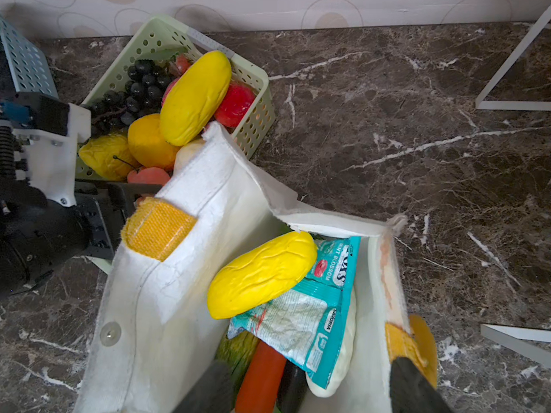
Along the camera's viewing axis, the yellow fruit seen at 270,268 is twenty-six centimetres out.
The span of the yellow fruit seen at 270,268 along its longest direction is twelve centimetres.
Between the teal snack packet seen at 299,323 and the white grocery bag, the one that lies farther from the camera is the teal snack packet.
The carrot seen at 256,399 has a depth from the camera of thirty centimetres.
